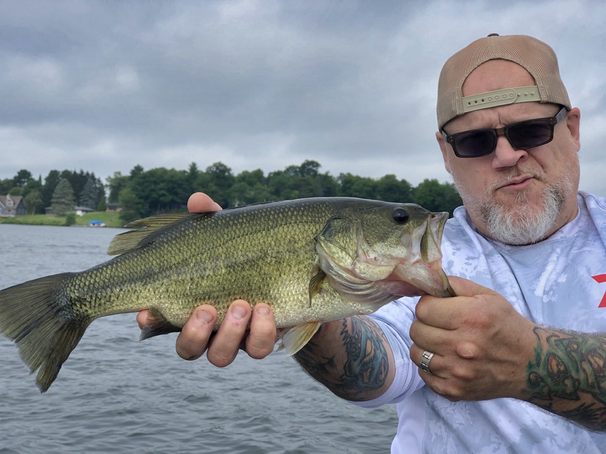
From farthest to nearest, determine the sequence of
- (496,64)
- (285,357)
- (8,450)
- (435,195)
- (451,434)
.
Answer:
(435,195)
(285,357)
(8,450)
(496,64)
(451,434)

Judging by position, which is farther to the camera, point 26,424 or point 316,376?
point 26,424

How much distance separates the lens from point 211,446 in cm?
862

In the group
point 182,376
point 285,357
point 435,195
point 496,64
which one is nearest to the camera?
point 496,64

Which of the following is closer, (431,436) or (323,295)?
(323,295)

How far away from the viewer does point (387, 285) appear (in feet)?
8.49

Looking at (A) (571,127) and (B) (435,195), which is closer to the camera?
(A) (571,127)

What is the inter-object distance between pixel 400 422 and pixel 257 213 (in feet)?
5.85

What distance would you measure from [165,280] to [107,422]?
7.83 m

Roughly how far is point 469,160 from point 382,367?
63.5 inches

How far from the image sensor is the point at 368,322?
346cm

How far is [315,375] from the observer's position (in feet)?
10.9

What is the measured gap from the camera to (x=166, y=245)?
2801 millimetres

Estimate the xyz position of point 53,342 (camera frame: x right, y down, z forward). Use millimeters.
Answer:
(-1346, 621, 2809)

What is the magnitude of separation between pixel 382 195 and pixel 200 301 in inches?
2180

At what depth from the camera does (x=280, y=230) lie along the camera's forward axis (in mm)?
2699

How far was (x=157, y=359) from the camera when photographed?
13406 millimetres

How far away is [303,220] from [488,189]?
64.9 inches

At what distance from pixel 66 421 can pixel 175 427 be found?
1908 millimetres

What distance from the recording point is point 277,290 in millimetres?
2645

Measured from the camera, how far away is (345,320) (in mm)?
3219

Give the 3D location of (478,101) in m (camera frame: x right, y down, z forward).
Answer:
(1.23, -0.88, 3.67)

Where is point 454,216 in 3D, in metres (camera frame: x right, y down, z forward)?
(1.18, -0.08, 4.05)
